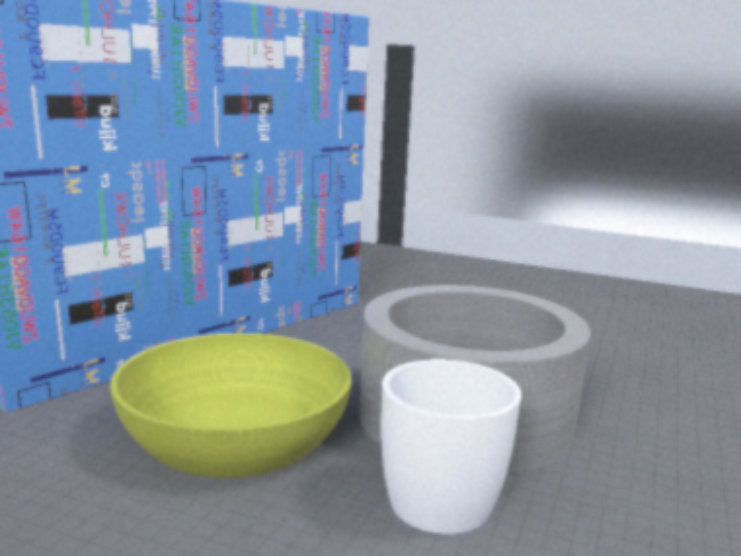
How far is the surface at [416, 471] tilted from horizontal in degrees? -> 85°
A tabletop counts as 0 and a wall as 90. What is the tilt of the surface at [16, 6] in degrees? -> 90°
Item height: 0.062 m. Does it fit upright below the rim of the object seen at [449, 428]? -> Nope
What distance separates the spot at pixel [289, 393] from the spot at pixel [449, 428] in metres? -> 0.123 m
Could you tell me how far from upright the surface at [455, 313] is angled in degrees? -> 0°
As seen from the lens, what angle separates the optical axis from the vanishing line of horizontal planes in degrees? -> 16°
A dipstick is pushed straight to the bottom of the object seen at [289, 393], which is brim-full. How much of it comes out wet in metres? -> 0.024 m
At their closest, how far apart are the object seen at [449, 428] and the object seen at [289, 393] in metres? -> 0.024 m
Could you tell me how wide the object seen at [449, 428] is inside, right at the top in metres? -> 0.043 m
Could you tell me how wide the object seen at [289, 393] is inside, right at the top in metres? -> 0.091 m
